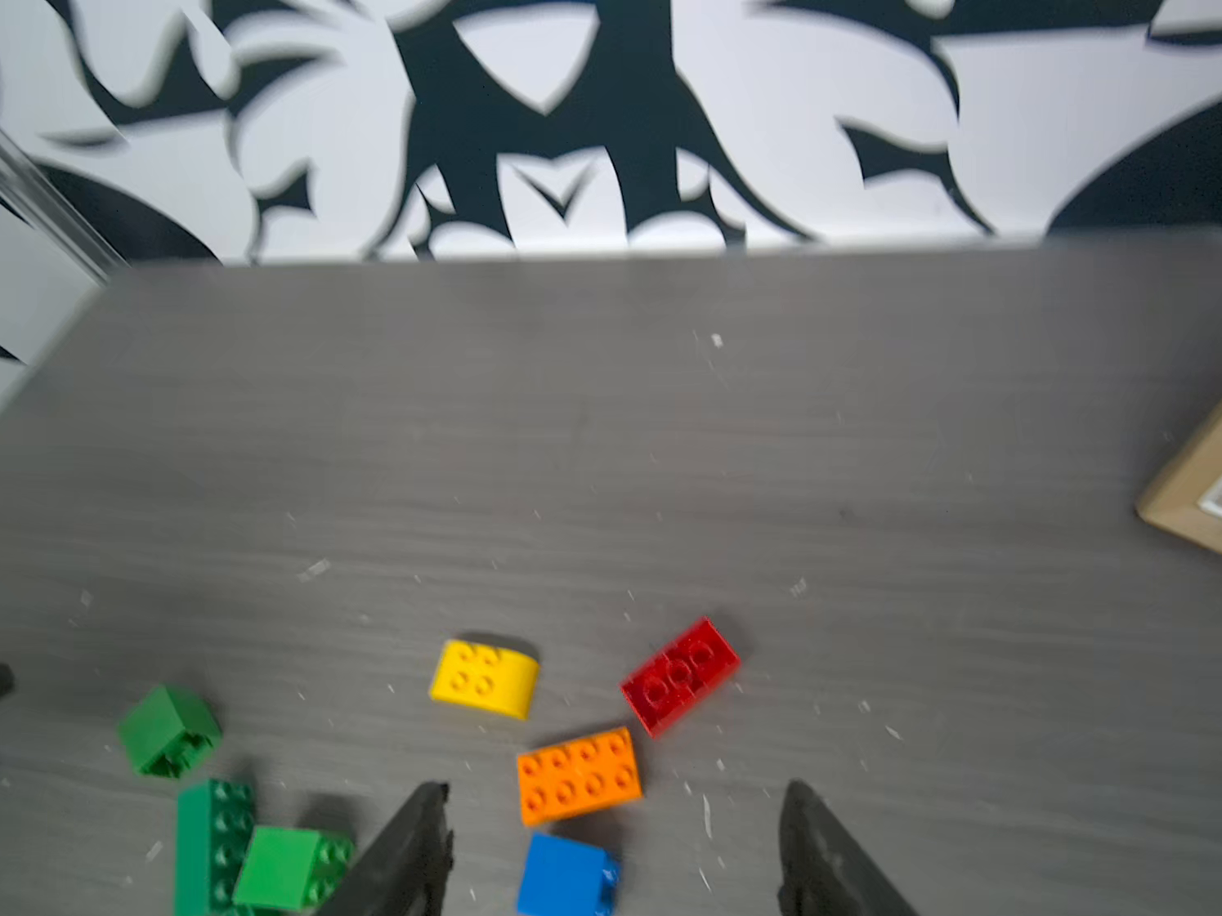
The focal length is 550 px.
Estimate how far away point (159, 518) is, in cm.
44.0
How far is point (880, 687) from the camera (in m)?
0.299
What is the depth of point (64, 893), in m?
0.311
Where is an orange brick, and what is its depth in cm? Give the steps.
Location: (578, 777)
Endpoints: (520, 793), (637, 761)
Size in the image = sqrt((637 - 520)^2 + (793 - 761)^2) = 121 px
Actual size ≈ 6.2 cm
Depth = focal length * actual size / size in the image = 550 * 6.2 / 121 = 28.2 cm
